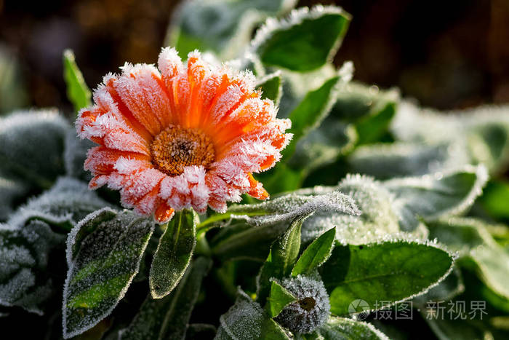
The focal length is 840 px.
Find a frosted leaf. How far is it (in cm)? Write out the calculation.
Location: (383, 271)
Opposite edges: (323, 282), (453, 258)
Apparent span = √((453 - 323)² + (282 - 258)²) = 132 px
Real span ≈ 3.6 cm
Depth = focal length × real span / apparent span = 840 × 3.6 / 132 = 22.9 cm
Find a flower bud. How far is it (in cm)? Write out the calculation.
Location: (305, 305)
Opposite edges: (299, 332), (310, 278)
Apparent span = √((310 - 299)² + (332 - 278)²) = 55 px
Real span ≈ 1.4 cm
Depth = focal length × real span / apparent span = 840 × 1.4 / 55 = 21.4 cm
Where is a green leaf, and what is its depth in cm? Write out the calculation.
Location: (286, 209)
Opposite edges: (200, 223), (351, 200)
Apparent span = √((351 - 200)² + (223 - 200)²) = 153 px
Real span ≈ 3.9 cm
Depth = focal length × real span / apparent span = 840 × 3.9 / 153 = 21.4 cm
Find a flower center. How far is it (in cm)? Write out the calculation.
Location: (181, 150)
Opposite edges: (151, 152), (213, 147)
Apparent span = √((213 - 151)² + (152 - 147)²) = 62 px
Real span ≈ 1.6 cm
Depth = focal length × real span / apparent span = 840 × 1.6 / 62 = 21.7 cm
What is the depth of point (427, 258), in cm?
22.5
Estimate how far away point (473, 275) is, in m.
0.288
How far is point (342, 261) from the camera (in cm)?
23.3
